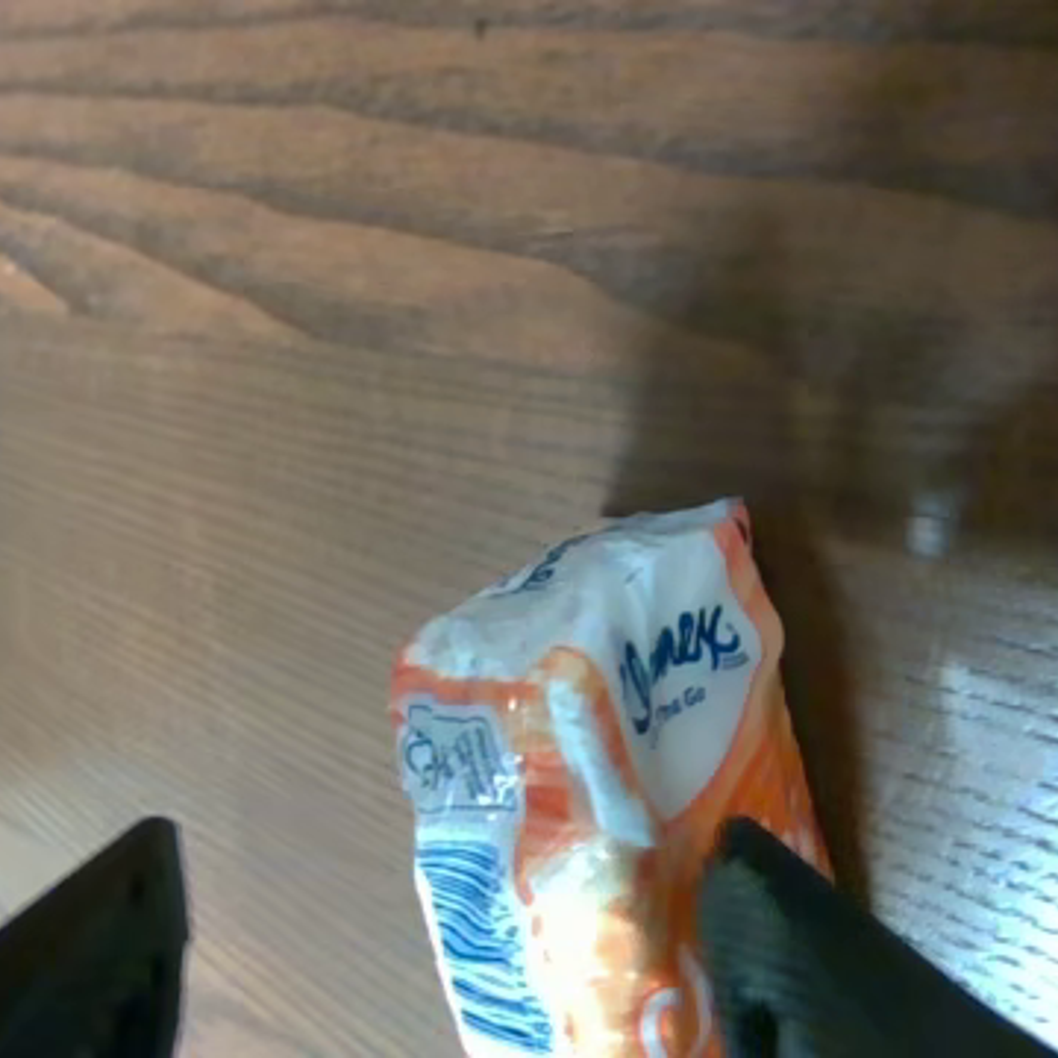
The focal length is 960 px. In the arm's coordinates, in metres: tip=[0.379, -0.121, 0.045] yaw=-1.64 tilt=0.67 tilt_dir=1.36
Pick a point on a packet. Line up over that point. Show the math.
Packet: pixel (592, 721)
Spot straight below the gripper: (442, 855)
Offset right in the image ≈ 0.012 m
Offset up in the image ≈ 0.017 m
Image right, in the arm's axes = (cos(yaw), sin(yaw)) = (cos(-1.64), sin(-1.64)) = (-0.069, -0.998)
Image up, in the arm's axes = (-sin(yaw), cos(yaw)) = (0.998, -0.069)
Move = offset right * image right + offset up * image up = 0.012 * (-0.069, -0.998) + 0.017 * (0.998, -0.069) = (0.016, -0.013) m
Target = tip + move = (0.379, -0.121) + (0.016, -0.013) = (0.395, -0.134) m
Distance to move = sqrt(0.016^2 + (-0.013)^2) = 0.021 m
Lined up before moving (within 0.02 m)? 0.021 >= 0.02, so no
